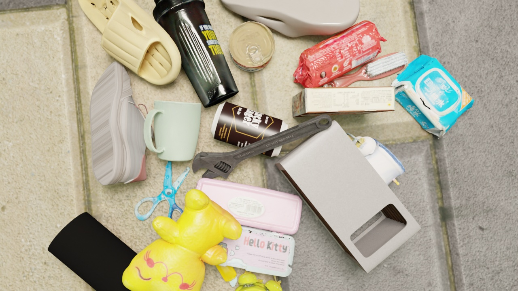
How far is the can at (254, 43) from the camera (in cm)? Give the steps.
Edge pixels: (251, 21), (251, 72)
Actual size across the view ≈ 9.5 cm
Apparent size = 72 − 21 = 51 px
Focal length ≈ 370 px
Depth = focal length × actual size / apparent size = 370 × 9.5 / 51 = 68.9 cm
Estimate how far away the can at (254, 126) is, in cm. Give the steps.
Edge pixels: (212, 124), (281, 146)
Actual size across the view ≈ 13.3 cm
Apparent size = √((281 − 212)² + (146 − 124)²) = 72 px
Depth = focal length × actual size / apparent size = 370 × 13.3 / 72 = 68.3 cm
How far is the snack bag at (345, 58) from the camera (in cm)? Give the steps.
Edge pixels: (294, 82), (383, 37)
Actual size across the view ≈ 18.4 cm
Apparent size = √((383 − 294)² + (82 − 37)²) = 100 px
Depth = focal length × actual size / apparent size = 370 × 18.4 / 100 = 68.1 cm
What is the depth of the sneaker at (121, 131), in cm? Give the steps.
Edge pixels: (114, 61), (120, 183)
Actual size across the view ≈ 22.0 cm
Apparent size = √((120 − 114)² + (183 − 61)²) = 122 px
Depth = focal length × actual size / apparent size = 370 × 22.0 / 122 = 66.7 cm
